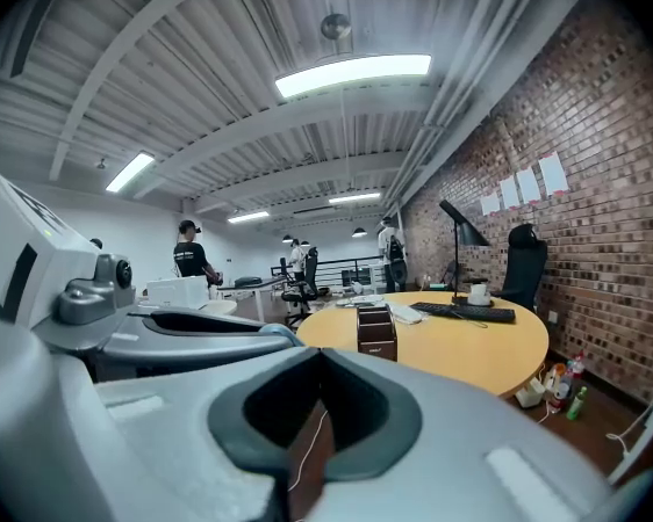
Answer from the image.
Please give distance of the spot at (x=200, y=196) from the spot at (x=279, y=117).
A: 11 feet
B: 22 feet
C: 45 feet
A: 11 feet
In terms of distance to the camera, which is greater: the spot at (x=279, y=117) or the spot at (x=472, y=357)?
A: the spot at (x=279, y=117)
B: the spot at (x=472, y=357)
A: the spot at (x=279, y=117)
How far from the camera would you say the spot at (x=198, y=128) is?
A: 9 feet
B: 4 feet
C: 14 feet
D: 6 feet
D: 6 feet
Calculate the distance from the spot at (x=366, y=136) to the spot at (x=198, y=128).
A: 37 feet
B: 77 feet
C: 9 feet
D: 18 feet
C: 9 feet
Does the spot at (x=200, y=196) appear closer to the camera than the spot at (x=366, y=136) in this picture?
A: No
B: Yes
A: No
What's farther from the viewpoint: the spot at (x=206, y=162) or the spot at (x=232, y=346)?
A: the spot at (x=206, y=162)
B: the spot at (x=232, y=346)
A: the spot at (x=206, y=162)
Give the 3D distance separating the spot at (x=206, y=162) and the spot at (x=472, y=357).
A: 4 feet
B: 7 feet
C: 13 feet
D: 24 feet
C: 13 feet
